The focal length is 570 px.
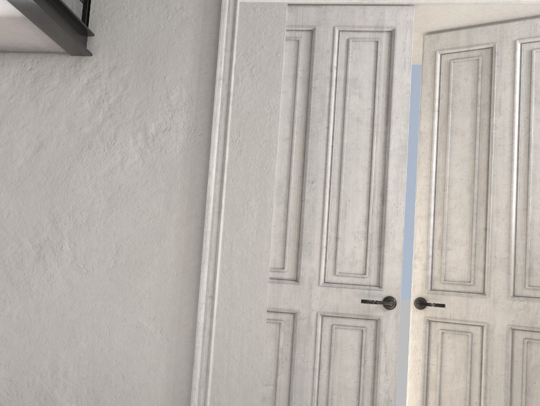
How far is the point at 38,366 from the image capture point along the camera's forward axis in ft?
11.6

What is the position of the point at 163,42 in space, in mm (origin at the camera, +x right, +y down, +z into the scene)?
(-694, -1041, 3723)

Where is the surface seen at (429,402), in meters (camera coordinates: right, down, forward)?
(1.02, 1.27, 3.62)

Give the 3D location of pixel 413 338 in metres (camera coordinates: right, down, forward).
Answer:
(0.93, 0.88, 3.71)

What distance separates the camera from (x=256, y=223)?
350 centimetres

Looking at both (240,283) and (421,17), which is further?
(421,17)

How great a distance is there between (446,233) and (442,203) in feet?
0.66

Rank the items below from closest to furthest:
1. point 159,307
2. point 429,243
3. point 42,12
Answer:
point 42,12 → point 159,307 → point 429,243

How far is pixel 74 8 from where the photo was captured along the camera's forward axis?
3.82 m

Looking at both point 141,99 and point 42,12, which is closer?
point 42,12

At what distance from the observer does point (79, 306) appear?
11.6 ft

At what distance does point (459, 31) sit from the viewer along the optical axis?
3.86m

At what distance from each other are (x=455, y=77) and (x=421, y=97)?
24 cm

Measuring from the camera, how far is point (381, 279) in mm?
3404

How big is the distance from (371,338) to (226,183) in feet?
4.20

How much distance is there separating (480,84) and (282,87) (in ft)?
4.22

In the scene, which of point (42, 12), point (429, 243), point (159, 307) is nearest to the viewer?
point (42, 12)

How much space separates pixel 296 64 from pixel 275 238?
1.11 metres

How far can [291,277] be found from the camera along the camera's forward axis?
3.48 metres

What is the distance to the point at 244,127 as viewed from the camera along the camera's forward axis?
3.59m

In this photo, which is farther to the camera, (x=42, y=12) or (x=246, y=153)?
(x=246, y=153)

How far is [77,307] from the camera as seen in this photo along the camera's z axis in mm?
3549

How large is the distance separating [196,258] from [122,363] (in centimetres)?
80
